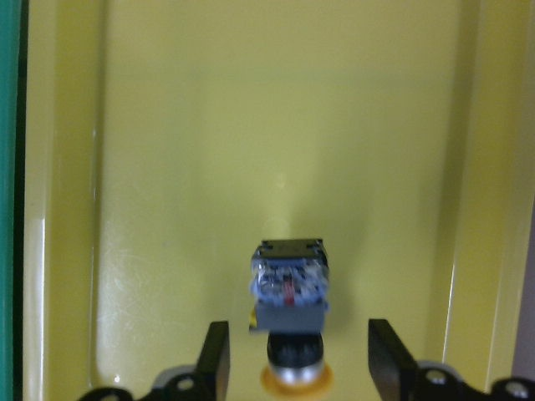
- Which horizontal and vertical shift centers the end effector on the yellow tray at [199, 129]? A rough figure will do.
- left: 53 mm / up: 91 mm
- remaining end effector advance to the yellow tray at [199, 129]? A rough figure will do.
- 76 mm
